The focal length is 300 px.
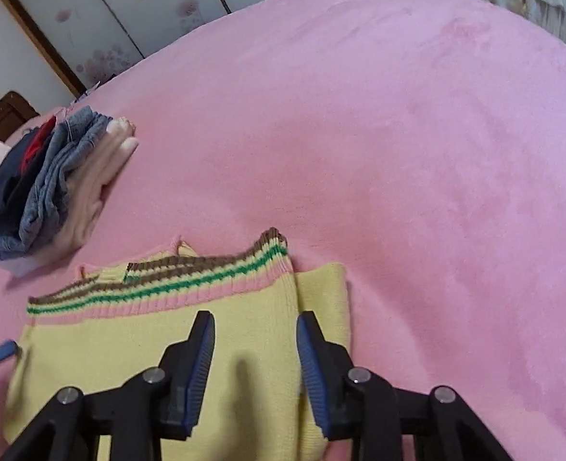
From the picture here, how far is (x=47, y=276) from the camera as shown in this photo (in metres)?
0.314

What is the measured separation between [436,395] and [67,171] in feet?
1.415

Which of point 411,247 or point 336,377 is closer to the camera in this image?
point 336,377

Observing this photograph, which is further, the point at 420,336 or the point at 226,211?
the point at 226,211

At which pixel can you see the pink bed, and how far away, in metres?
(446, 151), 0.198 metres

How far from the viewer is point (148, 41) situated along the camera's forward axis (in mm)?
1598

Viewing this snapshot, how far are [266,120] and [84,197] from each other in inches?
10.68

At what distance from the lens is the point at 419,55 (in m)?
0.293

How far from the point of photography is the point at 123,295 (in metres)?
0.198

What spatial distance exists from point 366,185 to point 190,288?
0.144m

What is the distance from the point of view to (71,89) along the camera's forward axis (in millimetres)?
1714

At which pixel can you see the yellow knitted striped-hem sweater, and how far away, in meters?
(138, 344), 0.169 meters

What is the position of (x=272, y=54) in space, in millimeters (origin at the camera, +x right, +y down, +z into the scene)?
(-11, -312, 455)

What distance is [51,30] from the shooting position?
130.9 centimetres

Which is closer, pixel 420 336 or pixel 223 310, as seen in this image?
pixel 420 336

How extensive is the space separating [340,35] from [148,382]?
1.728ft

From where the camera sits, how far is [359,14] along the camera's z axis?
46.4 cm

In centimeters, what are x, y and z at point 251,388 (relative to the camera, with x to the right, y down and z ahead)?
(-1.5, 7.9, 13.2)

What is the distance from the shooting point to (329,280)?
0.534 ft
